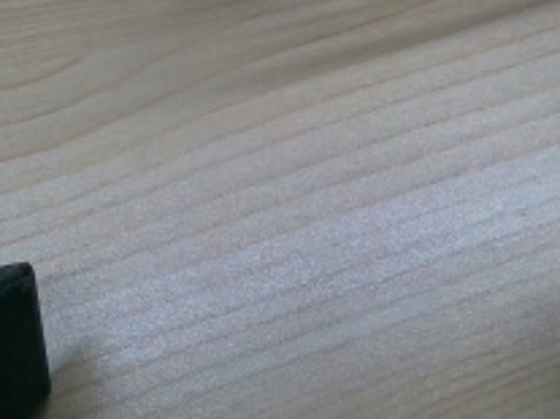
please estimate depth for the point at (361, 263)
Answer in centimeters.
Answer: around 10.7 centimeters
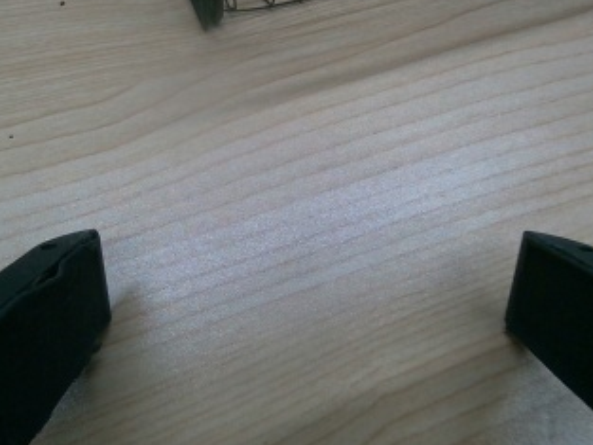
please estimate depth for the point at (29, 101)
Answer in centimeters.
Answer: around 12.0 centimeters
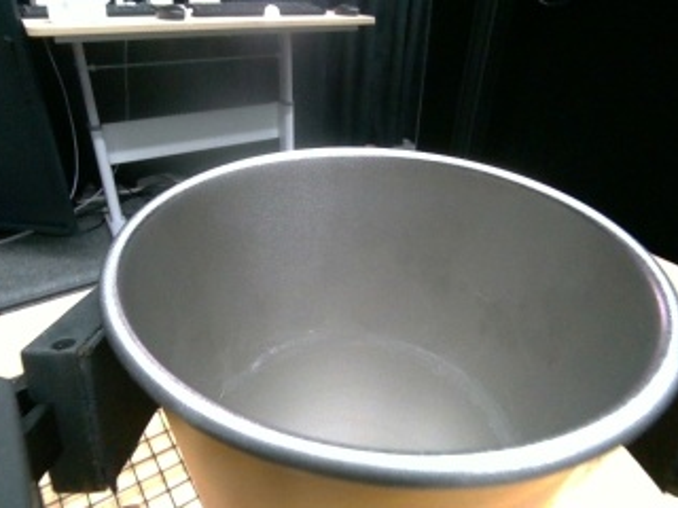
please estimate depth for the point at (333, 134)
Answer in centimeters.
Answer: around 244.3 centimeters
